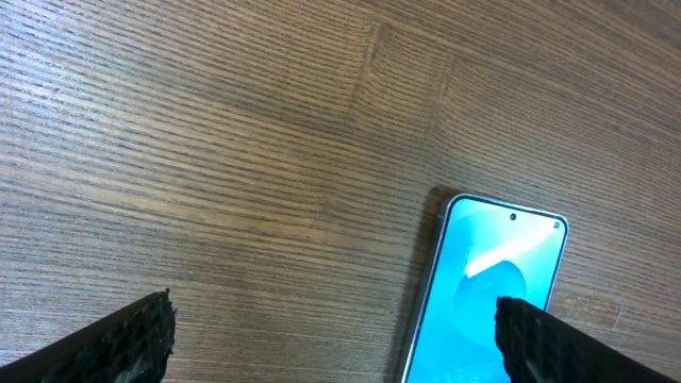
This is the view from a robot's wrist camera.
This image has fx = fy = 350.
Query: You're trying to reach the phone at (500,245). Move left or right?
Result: Right for the phone at (500,245).
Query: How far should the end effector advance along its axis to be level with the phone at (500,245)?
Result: It's 6.2 centimeters.
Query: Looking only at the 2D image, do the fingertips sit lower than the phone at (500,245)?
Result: Yes.
